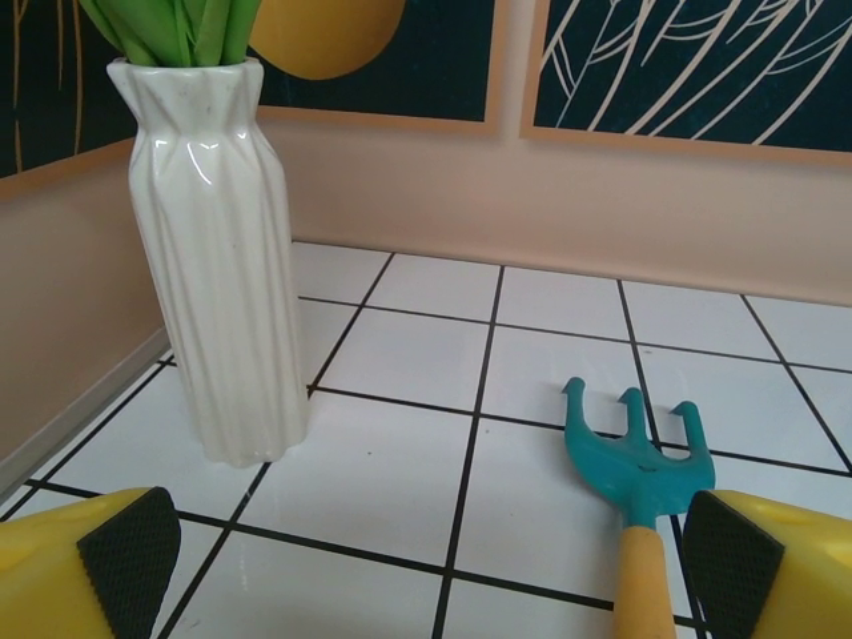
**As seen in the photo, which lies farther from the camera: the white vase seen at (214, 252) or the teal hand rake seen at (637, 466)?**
It would be the teal hand rake.

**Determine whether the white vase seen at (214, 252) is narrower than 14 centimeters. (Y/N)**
Y.

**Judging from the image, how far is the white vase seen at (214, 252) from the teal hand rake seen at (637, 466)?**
approx 20.4 centimeters

